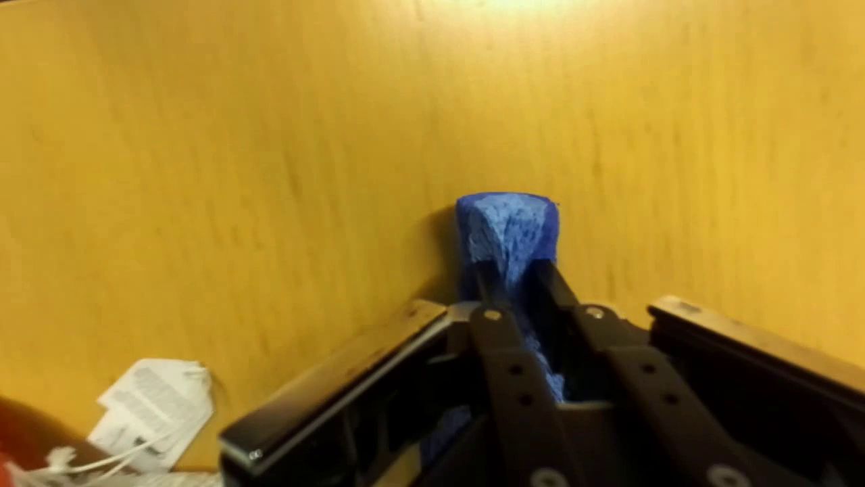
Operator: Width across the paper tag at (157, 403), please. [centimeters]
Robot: about 3.6 centimeters
